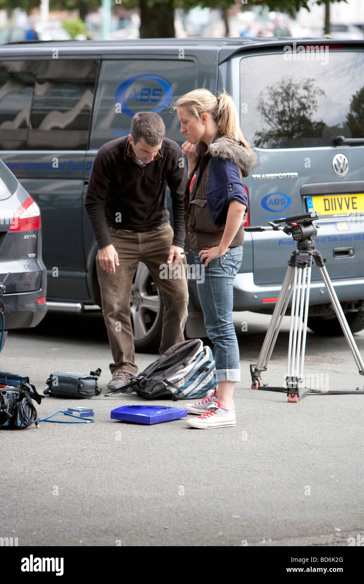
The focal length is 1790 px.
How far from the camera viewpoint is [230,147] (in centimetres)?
970

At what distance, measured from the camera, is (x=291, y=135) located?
13.0 meters

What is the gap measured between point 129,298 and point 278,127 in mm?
1694

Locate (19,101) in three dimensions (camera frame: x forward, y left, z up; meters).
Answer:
(14.79, 1.34, 1.57)

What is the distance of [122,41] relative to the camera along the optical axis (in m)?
14.3

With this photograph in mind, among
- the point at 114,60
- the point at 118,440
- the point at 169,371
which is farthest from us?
the point at 114,60

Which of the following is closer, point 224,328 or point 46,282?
point 224,328

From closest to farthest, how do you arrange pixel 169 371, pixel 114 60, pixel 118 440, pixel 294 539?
pixel 294 539 < pixel 118 440 < pixel 169 371 < pixel 114 60

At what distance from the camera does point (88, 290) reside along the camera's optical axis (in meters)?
14.2

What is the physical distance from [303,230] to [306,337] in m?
5.02

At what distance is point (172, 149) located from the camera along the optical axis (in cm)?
1205

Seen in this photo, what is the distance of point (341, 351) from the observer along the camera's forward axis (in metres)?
14.6

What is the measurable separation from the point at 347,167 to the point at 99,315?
5.66 m

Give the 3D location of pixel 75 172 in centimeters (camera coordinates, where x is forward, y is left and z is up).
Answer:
(1406, 84, 94)

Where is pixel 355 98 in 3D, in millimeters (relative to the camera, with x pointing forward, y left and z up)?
(13648, -1322, 1470)

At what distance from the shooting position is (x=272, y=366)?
1350 centimetres

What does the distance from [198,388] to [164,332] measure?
45.3 inches

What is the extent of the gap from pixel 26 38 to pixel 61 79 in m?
49.0

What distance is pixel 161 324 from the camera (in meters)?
13.7

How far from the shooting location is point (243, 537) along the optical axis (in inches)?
272

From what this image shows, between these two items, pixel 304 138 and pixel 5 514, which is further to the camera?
pixel 304 138

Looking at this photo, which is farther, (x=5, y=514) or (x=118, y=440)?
(x=118, y=440)

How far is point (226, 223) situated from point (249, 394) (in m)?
2.30
